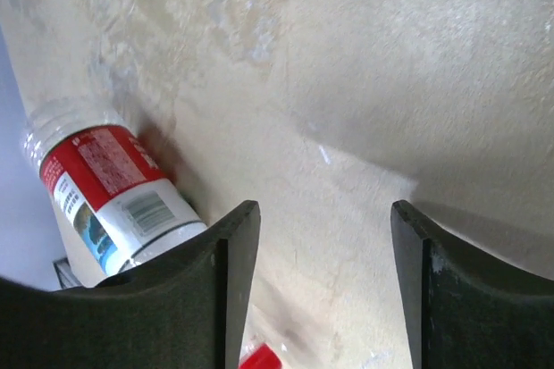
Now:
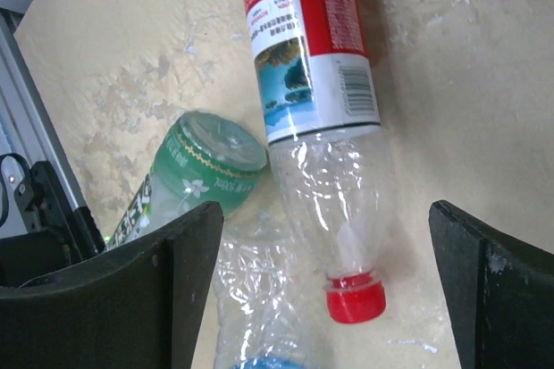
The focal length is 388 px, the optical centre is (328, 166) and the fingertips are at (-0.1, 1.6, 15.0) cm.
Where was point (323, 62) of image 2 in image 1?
[107, 211]
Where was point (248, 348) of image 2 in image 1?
out of view
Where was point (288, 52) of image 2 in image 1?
[82, 218]
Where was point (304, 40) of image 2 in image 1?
[87, 204]
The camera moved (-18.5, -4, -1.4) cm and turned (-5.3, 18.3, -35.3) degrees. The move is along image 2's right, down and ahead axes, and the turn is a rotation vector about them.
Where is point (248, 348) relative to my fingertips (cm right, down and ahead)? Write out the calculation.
Same point in image 1: out of view, so can't triangulate
Depth ≈ 26.3 cm
Right of the camera ≈ -5.5 cm
Down from the camera ≈ 12.5 cm
Offset = (right, down, depth) - fingertips = (-5.5, 12.5, 26.3) - (-0.1, 1.6, 15.0) = (-5.4, 10.9, 11.3) cm
Between the fingers? no
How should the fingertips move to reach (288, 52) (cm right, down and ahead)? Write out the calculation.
Same point in image 1: (82, 218)
Lens distortion: small
Corrected for the turn = (82, 218) rotated by (5.3, -18.3, 35.3) degrees = (-107, -54)
Parallax in x = -107 - 288 = -395 px
Pixels from centre = -107 - 328 = -435 px
Depth = (focal length × move right - pixels from centre × move ahead) / parallax = (388 × (-18.5) - (-435) × (-1.4)) / (-395) = (-7178 - 609) / (-395) = -7787 / (-395) = 19.7 cm
Right of the camera = (x - centre x) × depth / focal length = (288 - 328) × 19.7 / 388 = -2.0 cm
Down from the camera = (y - centre y) × depth / focal length = (52 - 166) × 19.7 / 388 = -5.8 cm
Offset = (right, down, depth) - fingertips = (-2.0, -5.8, 19.7) - (-0.1, 1.6, 15.0) = (-1.9, -7.4, 4.7) cm
Between the fingers? no
